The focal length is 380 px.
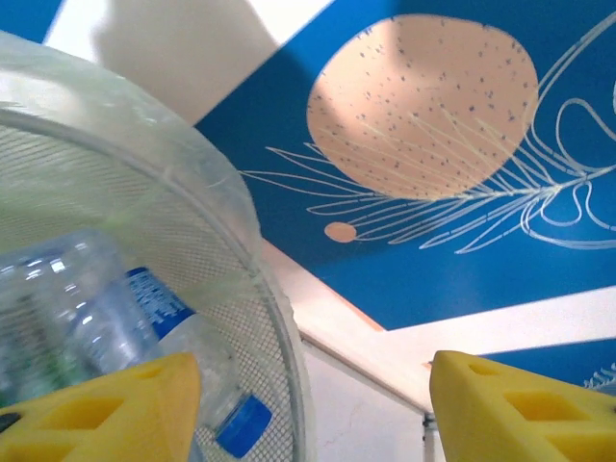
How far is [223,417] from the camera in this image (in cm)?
19.9

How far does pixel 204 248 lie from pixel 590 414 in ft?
0.638

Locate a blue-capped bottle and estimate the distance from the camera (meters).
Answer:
(218, 369), 0.196 meters

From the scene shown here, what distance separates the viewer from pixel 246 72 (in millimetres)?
292

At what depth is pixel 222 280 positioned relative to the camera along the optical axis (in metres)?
0.227

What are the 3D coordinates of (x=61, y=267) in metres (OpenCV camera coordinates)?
(-0.128, 0.019, 0.194)

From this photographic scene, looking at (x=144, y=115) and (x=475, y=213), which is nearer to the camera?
(x=144, y=115)

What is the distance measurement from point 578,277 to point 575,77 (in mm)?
251

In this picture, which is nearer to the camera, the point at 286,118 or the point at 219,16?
the point at 219,16

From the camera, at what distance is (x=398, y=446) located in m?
0.721

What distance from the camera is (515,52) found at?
0.248 metres

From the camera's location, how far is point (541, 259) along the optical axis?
40.0 cm

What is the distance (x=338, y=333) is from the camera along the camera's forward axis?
0.618m

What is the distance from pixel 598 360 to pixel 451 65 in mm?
528

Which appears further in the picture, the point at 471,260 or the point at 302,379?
the point at 471,260

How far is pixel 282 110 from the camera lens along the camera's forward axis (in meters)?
0.313

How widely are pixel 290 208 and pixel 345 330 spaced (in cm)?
28.4

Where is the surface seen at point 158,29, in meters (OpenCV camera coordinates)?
(-0.111, -0.148, 0.276)
